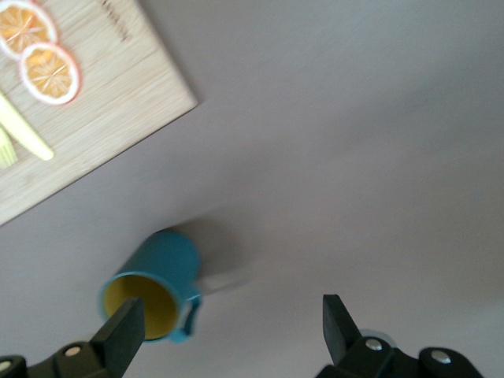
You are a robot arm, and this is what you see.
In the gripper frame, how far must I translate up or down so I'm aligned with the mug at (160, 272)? down: 3.1 cm
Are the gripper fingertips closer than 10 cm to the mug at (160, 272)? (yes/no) no
